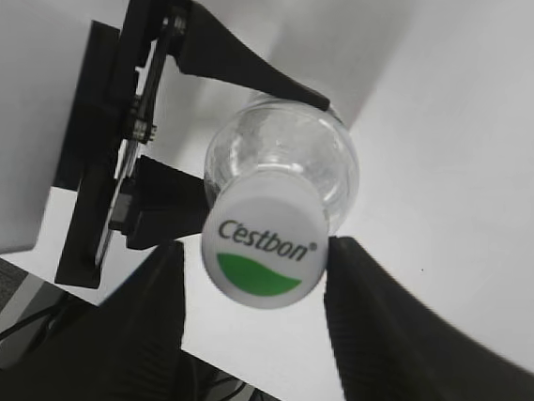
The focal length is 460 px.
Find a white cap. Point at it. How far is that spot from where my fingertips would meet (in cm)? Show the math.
Where the fingertips would meet: at (255, 272), depth ~ 12.1 cm
White cap: at (265, 235), depth ~ 11.6 cm
Forward = object depth - fingertip depth = 11.6 - 12.1 = -0.5 cm
Right of the fingertips ~ 0.2 cm
Down from the fingertips ~ -1.1 cm
Distance = sqrt(forward**2 + right**2 + down**2) = sqrt((-0.5)**2 + 0.2**2 + (-1.1)**2) = 1.2 cm
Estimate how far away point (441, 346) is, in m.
0.072
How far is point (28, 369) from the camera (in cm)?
6.7
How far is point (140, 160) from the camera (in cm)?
22.7
